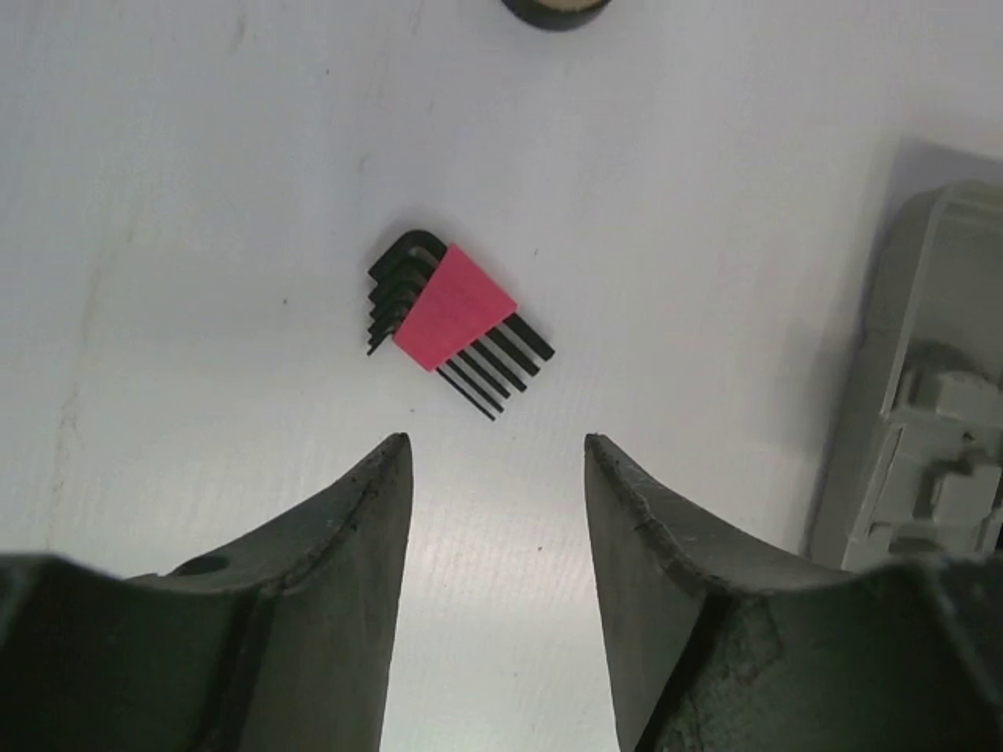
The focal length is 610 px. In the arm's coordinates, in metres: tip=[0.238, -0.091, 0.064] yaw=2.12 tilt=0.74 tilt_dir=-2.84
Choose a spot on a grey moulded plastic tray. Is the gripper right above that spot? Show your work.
Grey moulded plastic tray: at (917, 447)
Where the gripper would land: (464, 408)
Offset right in the picture ≈ 0.172 m
Offset up in the picture ≈ -0.023 m
Picture right, in the arm's axes = (cos(yaw), sin(yaw)) = (cos(2.12), sin(2.12)) = (-0.522, 0.853)
Picture up, in the arm's axes = (-sin(yaw), cos(yaw)) = (-0.853, -0.522)
Move = offset right * picture right + offset up * picture up = 0.172 * (-0.522, 0.853) + (-0.023) * (-0.853, -0.522) = (-0.070, 0.159) m
New position = tip + move = (0.238, -0.091) + (-0.070, 0.159) = (0.168, 0.068) m
Length of the move = sqrt((-0.070)^2 + 0.159^2) = 0.174 m
Lined up (within 0.02 m)? 0.174 >= 0.02, so no
